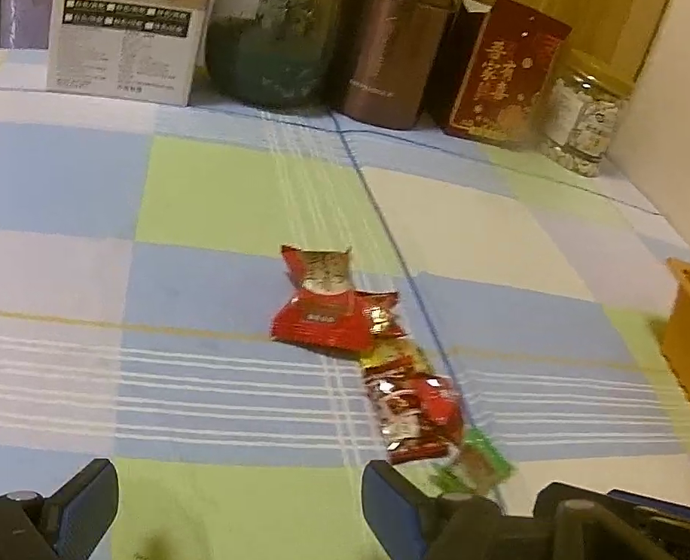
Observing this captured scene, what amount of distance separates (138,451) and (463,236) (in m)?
0.31

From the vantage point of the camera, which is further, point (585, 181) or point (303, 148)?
point (585, 181)

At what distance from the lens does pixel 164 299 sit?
280mm

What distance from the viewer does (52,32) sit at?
401mm

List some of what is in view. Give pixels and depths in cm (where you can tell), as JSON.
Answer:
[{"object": "clear jar", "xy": [586, 112]}, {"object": "brown canister", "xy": [396, 30], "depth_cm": 51.1}, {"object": "red box", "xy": [504, 71], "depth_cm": 56.6}, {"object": "dark red packet", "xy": [411, 406], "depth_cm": 25.7}, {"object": "white box", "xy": [128, 1], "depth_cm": 40.2}, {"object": "green jar", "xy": [277, 22], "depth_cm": 47.1}]

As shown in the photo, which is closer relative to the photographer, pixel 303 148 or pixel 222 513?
pixel 222 513

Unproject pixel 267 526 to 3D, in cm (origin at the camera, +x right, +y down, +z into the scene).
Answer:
(-2.8, 9.5, 20.1)

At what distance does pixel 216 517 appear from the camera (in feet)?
0.65

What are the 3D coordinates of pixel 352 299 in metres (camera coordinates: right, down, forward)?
(0.004, 0.010, 0.286)

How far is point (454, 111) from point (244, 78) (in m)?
0.23

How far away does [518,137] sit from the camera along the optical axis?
629 millimetres

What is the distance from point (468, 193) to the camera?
50.4 cm

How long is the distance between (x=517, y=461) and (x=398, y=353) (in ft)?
0.28

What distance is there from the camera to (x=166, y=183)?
0.37 metres

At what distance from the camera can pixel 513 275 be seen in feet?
1.36

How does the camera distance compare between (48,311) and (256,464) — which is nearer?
(256,464)

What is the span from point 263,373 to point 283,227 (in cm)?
13.1

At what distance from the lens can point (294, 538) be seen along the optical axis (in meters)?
0.20
